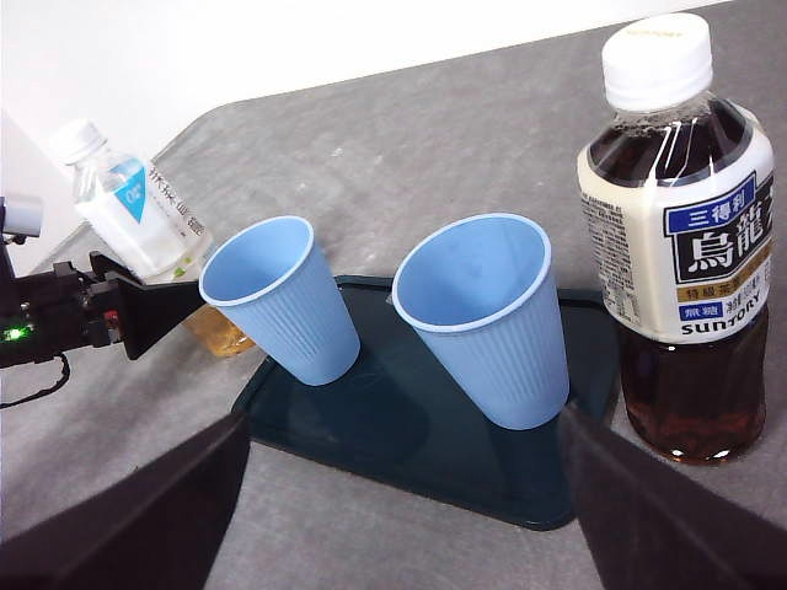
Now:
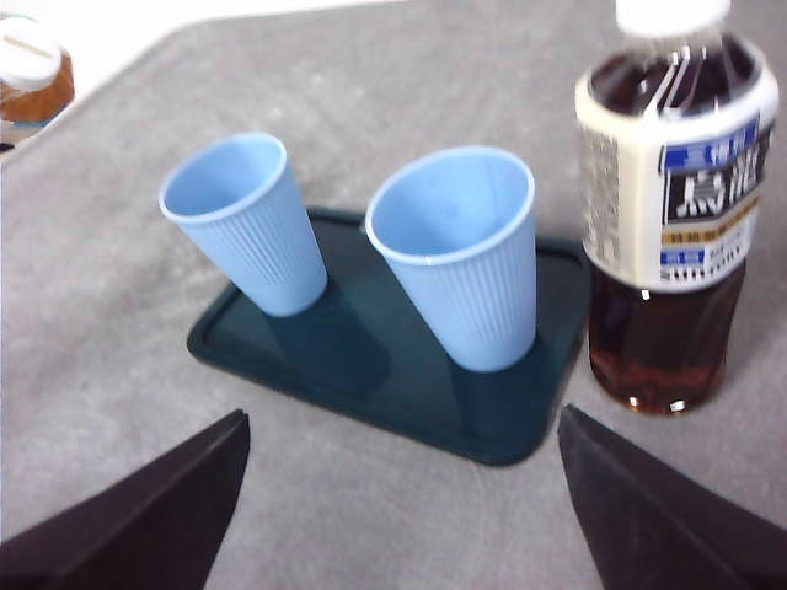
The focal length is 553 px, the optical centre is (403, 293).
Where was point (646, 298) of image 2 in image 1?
[672, 350]
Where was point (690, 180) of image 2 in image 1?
[697, 239]
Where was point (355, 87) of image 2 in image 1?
[374, 156]
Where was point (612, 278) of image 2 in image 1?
[636, 333]
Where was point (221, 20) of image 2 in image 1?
[246, 103]
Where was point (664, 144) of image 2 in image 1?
[666, 209]
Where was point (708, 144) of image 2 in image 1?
[709, 206]
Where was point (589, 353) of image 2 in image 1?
[625, 405]
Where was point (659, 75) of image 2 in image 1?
[654, 145]
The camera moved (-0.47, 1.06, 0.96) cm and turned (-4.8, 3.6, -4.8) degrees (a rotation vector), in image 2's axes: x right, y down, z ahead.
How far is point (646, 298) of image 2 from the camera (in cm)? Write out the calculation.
In image 1: (672, 350)
Lens distortion: small
With the camera's turn undone = (672, 350) rotated by (4.8, -3.6, 4.8) degrees = (625, 323)
Disparity in y = 323 - 298 = 25 px
Pixels from centre = 323 - 293 = 30 px
Depth = (focal length * move down - pixels from centre * move ahead) / disparity = (553 * 1.06 - 30 * 0.96) / 25 = (586.18 - 28.8) / 25 = 557.38 / 25 = 22.3 cm
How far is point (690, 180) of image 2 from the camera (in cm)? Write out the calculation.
In image 1: (697, 239)
Lens distortion: small
With the camera's turn undone = (697, 239) rotated by (4.8, -3.6, 4.8) degrees = (662, 217)
Disparity in y = 217 - 180 = 37 px
Pixels from centre = 217 - 293 = -76 px
Depth = (focal length * move down - pixels from centre * move ahead) / disparity = (553 * 1.06 - (-76) * 0.96) / 37 = (586.18 - (-72.96)) / 37 = 659.14 / 37 = 17.8 cm
